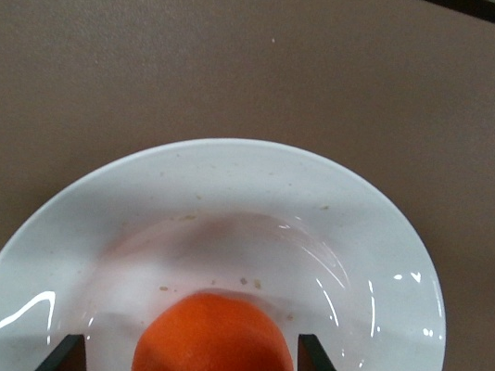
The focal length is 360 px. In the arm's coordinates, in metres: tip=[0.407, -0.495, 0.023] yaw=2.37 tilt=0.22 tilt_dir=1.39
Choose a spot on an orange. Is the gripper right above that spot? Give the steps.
Orange: at (213, 362)
Going straight down, the gripper lands at: (192, 342)
Gap right in the image ~ 0.007 m
Gap up in the image ~ 0.007 m, after correcting for the viewing angle (in raw pixels, the point is below the landing spot)
Image right, in the arm's axes = (cos(yaw), sin(yaw)) = (cos(2.37), sin(2.37)) = (-0.717, 0.697)
Image up, in the arm's axes = (-sin(yaw), cos(yaw)) = (-0.697, -0.717)
Move = gap right * image right + gap up * image up = 0.007 * (-0.717, 0.697) + 0.007 * (-0.697, -0.717) = (-0.010, 0.000) m
Target = tip + move = (0.407, -0.495) + (-0.010, 0.000) = (0.397, -0.495) m
Length of the move = sqrt((-0.010)**2 + 0.000**2) = 0.010 m
Lined up (within 0.02 m)? 0.010 < 0.02, so yes
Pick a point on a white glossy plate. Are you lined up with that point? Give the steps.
White glossy plate: at (266, 223)
Going straight down, the gripper lands at: (192, 342)
Gap right in the image ~ 0.040 m
Gap up in the image ~ 0.048 m
Image right, in the arm's axes = (cos(yaw), sin(yaw)) = (cos(2.37), sin(2.37)) = (-0.717, 0.697)
Image up, in the arm's axes = (-sin(yaw), cos(yaw)) = (-0.697, -0.717)
Move = gap right * image right + gap up * image up = 0.040 * (-0.717, 0.697) + 0.048 * (-0.697, -0.717) = (-0.062, -0.007) m
Target = tip + move = (0.407, -0.495) + (-0.062, -0.007) = (0.345, -0.502) m
Length of the move = sqrt((-0.062)**2 + (-0.007)**2) = 0.062 m
Lined up (within 0.02 m)? 0.062 >= 0.02, so no
